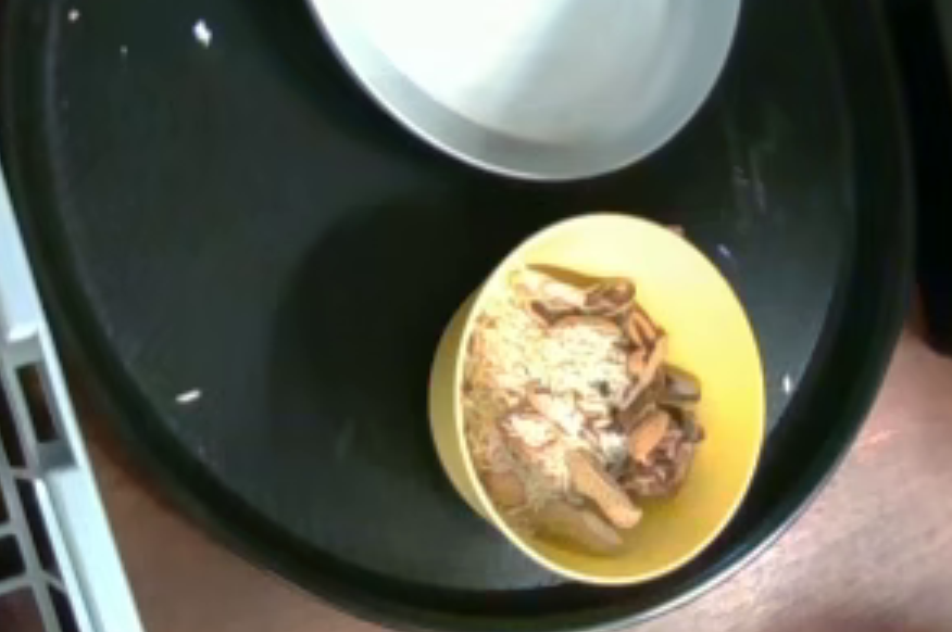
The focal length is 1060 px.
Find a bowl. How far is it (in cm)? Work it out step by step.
Location: (611, 245)
Opposite edges: (481, 290), (736, 508)
Span in pixels = sqrt((736 - 481)^2 + (508 - 290)^2) = 335 px
Real span ≈ 11.6 cm
Depth = focal length * real span / span in pixels = 1060 * 11.6 / 335 = 36.7 cm
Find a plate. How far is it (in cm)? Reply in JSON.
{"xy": [529, 34], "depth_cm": 39.3}
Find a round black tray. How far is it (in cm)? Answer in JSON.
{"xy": [262, 242], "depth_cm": 35.2}
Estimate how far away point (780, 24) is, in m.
0.44
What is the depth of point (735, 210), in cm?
42.9
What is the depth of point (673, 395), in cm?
38.4
